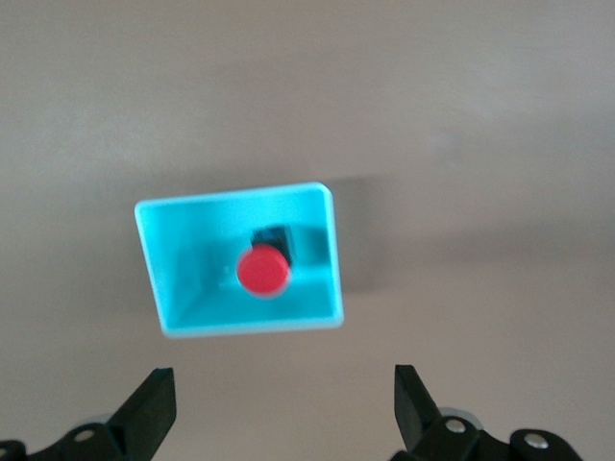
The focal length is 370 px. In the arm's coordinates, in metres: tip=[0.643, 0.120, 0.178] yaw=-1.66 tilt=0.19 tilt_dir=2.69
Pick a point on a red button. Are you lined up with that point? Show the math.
Red button: at (263, 271)
Spot straight below the gripper: (313, 247)
Offset right in the picture ≈ -0.033 m
Offset up in the picture ≈ 0.002 m
Picture right, in the arm's axes = (cos(yaw), sin(yaw)) = (cos(-1.66), sin(-1.66)) = (-0.089, -0.996)
Picture up, in the arm's axes = (-sin(yaw), cos(yaw)) = (0.996, -0.089)
Move = offset right × picture right + offset up × picture up = -0.033 × (-0.089, -0.996) + 0.002 × (0.996, -0.089) = (0.005, 0.033) m
Target = tip + move = (0.643, 0.120) + (0.005, 0.033) = (0.648, 0.153) m
Length of the move = √(0.005² + 0.033²) = 0.033 m
Lined up (within 0.02 m)? 0.033 ≥ 0.02, so no
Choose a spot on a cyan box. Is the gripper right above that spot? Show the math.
Cyan box: at (195, 237)
Spot straight below the gripper: (313, 247)
Offset right in the picture ≈ -0.110 m
Offset up in the picture ≈ 0.010 m
Picture right, in the arm's axes = (cos(yaw), sin(yaw)) = (cos(-1.66), sin(-1.66)) = (-0.089, -0.996)
Picture up, in the arm's axes = (-sin(yaw), cos(yaw)) = (0.996, -0.089)
Move = offset right × picture right + offset up × picture up = -0.110 × (-0.089, -0.996) + 0.010 × (0.996, -0.089) = (0.020, 0.109) m
Target = tip + move = (0.643, 0.120) + (0.020, 0.109) = (0.663, 0.229) m
Length of the move = √(0.020² + 0.109²) = 0.111 m
Lined up (within 0.02 m)? 0.111 ≥ 0.02, so no
